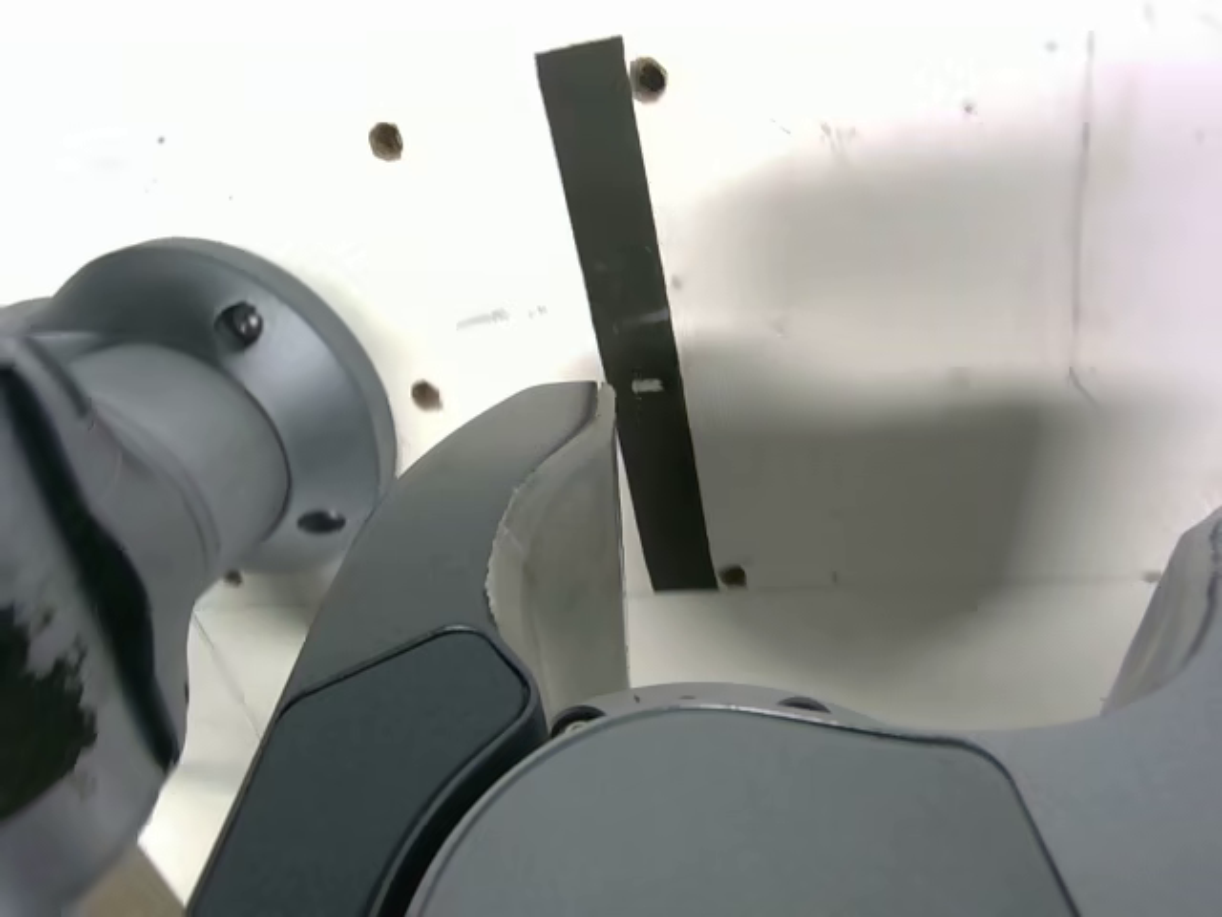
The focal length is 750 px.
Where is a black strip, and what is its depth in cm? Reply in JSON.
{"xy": [583, 81], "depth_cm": 16.4}
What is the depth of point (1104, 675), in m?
0.21
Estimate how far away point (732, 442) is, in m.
0.20
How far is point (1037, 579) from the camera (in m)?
0.20
